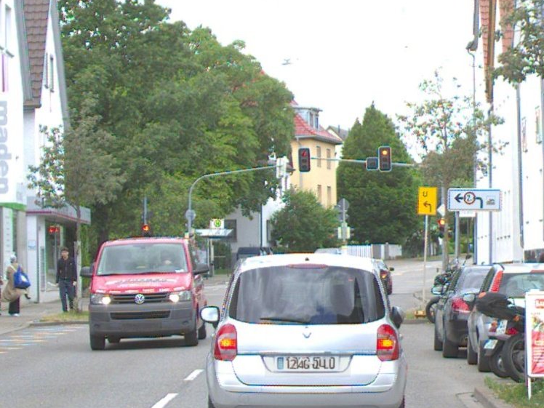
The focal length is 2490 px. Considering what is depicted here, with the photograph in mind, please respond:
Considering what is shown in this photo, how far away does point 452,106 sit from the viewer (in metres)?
58.5

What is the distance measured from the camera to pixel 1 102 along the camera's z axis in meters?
70.9

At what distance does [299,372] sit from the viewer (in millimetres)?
19939

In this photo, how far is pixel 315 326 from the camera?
19843mm

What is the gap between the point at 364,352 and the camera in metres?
19.9

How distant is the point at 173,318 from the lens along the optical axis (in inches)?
1704

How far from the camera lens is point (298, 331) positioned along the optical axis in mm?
19945
